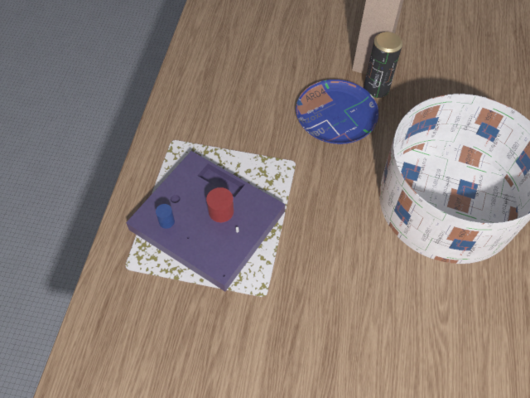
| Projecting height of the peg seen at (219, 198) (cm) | 4 centimeters |
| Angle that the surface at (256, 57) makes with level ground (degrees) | 0° |
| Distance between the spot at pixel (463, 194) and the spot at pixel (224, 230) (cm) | 44 centimeters |
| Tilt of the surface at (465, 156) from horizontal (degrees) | 1° |
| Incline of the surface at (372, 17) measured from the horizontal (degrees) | 90° |
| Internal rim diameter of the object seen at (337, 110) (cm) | 16 centimeters |
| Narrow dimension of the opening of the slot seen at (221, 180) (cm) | 3 centimeters |
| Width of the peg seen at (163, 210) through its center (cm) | 3 centimeters |
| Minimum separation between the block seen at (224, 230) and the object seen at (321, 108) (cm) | 16 centimeters |
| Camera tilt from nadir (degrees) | 31° |
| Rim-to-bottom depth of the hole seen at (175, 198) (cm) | 1 centimeter |
